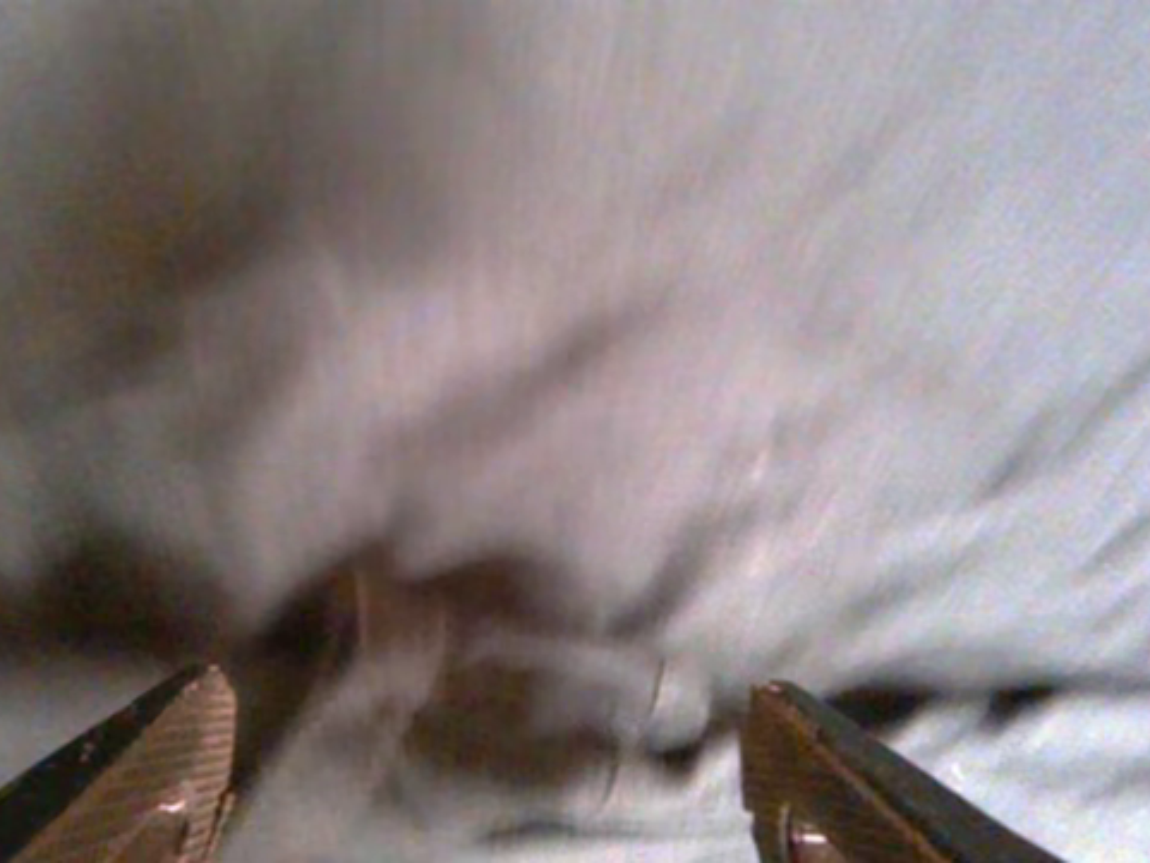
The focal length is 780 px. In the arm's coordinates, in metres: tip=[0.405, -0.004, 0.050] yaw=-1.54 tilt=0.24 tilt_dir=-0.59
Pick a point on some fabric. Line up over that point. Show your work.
Fabric: at (700, 312)
Where the gripper would land: (447, 535)
Gap right in the image ≈ 0.046 m
Gap up in the image ≈ 0.042 m
Image right, in the arm's axes = (cos(yaw), sin(yaw)) = (cos(-1.54), sin(-1.54)) = (0.031, -1.000)
Image up, in the arm's axes = (-sin(yaw), cos(yaw)) = (1.000, 0.031)
Move = gap right · image right + gap up · image up = 0.046 · (0.031, -1.000) + 0.042 · (1.000, 0.031) = (0.043, -0.045) m
Target = tip + move = (0.405, -0.004) + (0.043, -0.045) = (0.448, -0.049) m
Distance to move = √(0.043² + (-0.045)²) = 0.062 m
Already lined up (within 0.02 m)? 0.062 ≥ 0.02, so no
